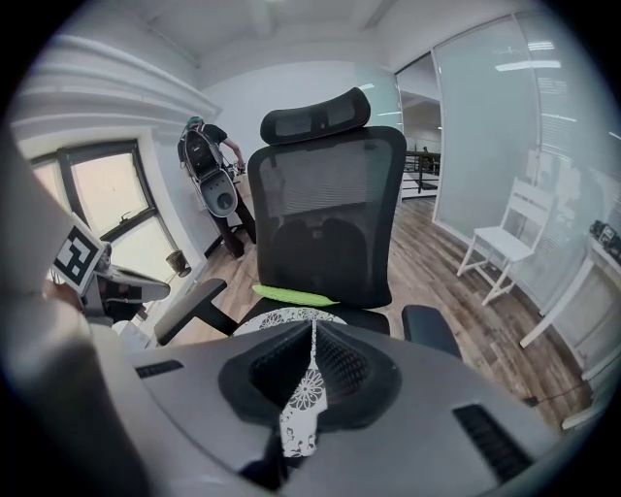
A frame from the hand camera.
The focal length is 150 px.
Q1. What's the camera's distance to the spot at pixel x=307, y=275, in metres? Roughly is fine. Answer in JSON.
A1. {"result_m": 0.49}

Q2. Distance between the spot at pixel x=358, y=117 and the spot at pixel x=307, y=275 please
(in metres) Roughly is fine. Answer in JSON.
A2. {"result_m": 0.51}

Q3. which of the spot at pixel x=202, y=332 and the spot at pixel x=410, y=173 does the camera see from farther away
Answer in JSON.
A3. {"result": "spot at pixel x=410, y=173"}

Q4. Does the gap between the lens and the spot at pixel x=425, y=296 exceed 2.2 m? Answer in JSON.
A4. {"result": false}

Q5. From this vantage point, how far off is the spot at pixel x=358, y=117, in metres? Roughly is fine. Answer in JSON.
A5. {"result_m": 0.32}

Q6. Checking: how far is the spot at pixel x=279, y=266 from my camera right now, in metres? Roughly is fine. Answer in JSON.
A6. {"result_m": 0.51}

